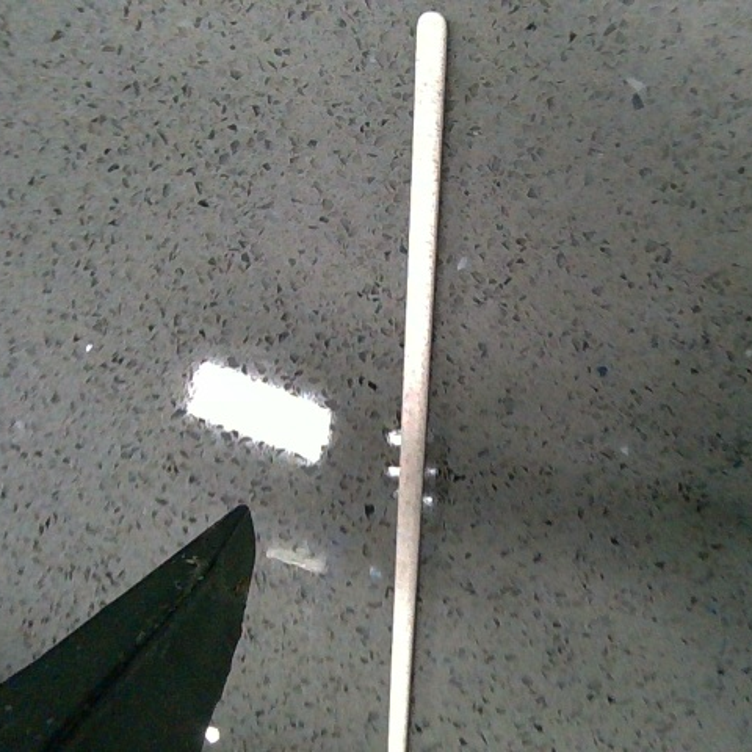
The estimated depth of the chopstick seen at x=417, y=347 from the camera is 15.6 cm.
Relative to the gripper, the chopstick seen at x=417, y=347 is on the left.
